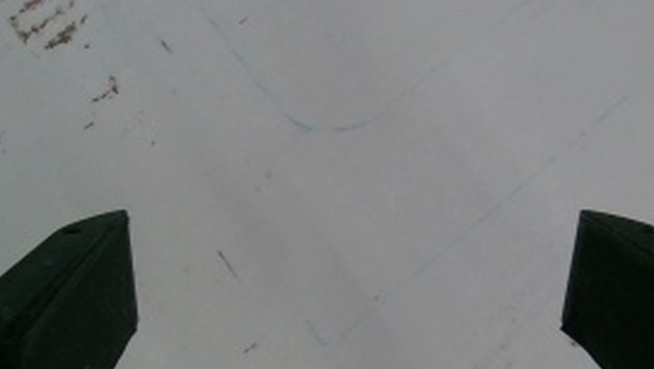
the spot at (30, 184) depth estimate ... 23.0 cm
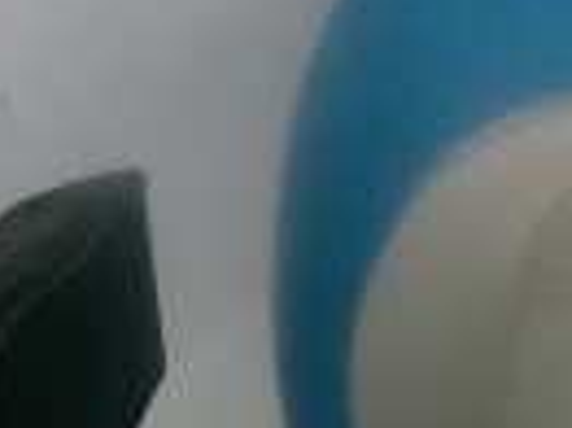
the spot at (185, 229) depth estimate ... 25.5 cm
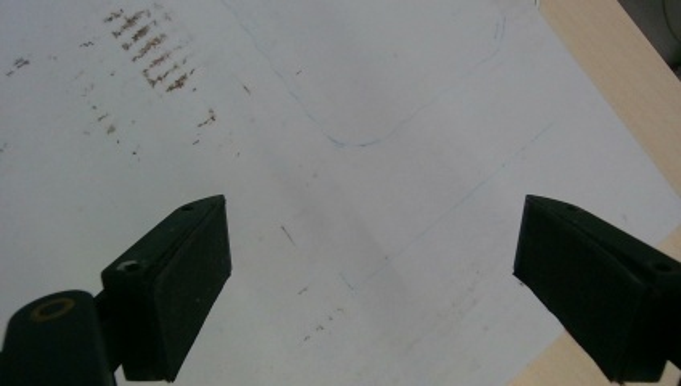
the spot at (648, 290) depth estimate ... 6.1 cm
